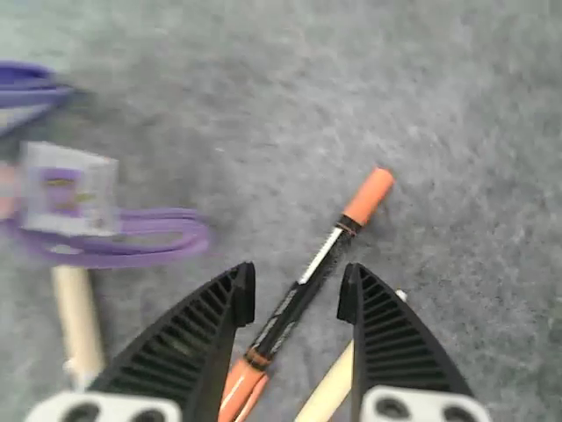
(1) From the camera's point of view, how much farther is point 222,162 than the orange pen seen at 301,295? In centimeters, please. A rough figure will do.
Solution: 3 cm.
(2) In terms of depth, which comes first from the camera: point 101,379 or point 255,178?
[1] point 255,178
[2] point 101,379
Solution: [2]
(3) Estimate the camera's range to point 538,45.
[1] 5 cm
[2] 9 cm
[3] 18 cm
Solution: [3]
(4) Could you estimate how far point 201,124 is from the camera?
[1] 20 cm
[2] 32 cm
Solution: [1]
(5) Point 255,383 is how far from the camera?
[1] 32 cm
[2] 17 cm
Solution: [2]
(6) How far back from the lens is point 476,138?
[1] 18 cm
[2] 29 cm
Solution: [1]
